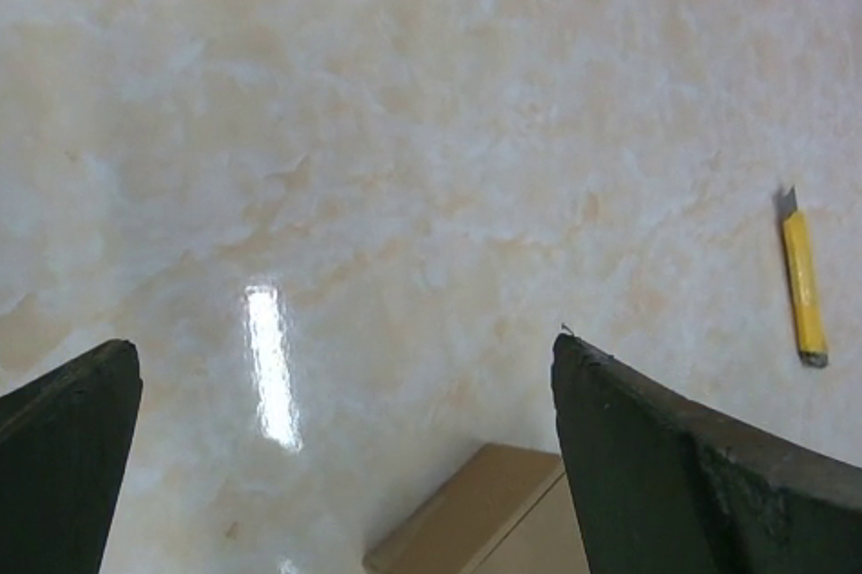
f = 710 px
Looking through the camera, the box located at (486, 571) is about 32.6 cm away.
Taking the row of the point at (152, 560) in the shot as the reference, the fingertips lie above it.
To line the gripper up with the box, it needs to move 6.8 cm right.
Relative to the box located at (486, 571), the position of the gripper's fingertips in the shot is higher.
